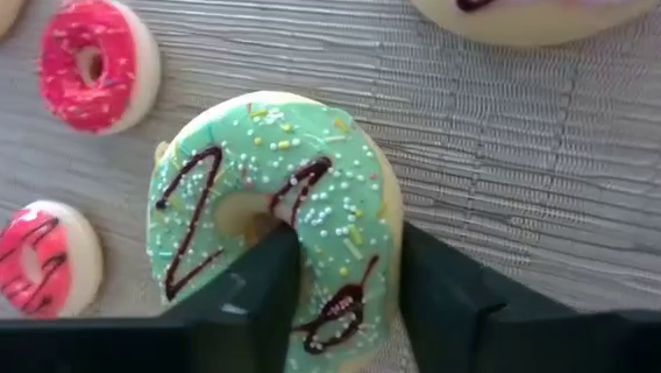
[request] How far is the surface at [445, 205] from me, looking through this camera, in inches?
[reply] The depth is 5.0 inches.
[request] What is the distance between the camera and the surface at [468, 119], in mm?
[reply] About 122 millimeters from the camera.
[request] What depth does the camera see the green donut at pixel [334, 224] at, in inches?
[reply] That's 3.7 inches.
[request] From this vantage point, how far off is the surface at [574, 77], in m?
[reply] I'd say 0.113 meters.
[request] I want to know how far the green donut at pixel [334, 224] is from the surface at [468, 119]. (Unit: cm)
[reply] They're about 6.0 centimeters apart.
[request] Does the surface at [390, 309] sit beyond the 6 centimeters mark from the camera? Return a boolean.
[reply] True
